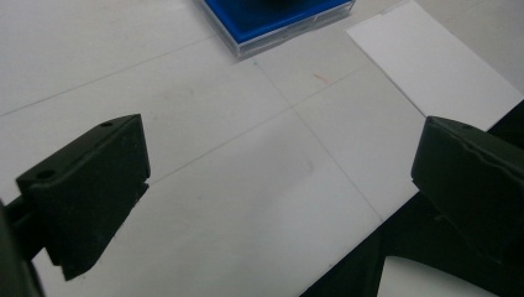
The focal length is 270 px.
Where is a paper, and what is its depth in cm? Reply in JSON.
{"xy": [433, 68], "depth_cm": 25.4}
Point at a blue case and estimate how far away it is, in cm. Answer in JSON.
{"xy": [278, 19], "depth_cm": 23.0}
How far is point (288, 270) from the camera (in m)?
0.163
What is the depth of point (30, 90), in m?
0.185
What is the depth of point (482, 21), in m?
0.297
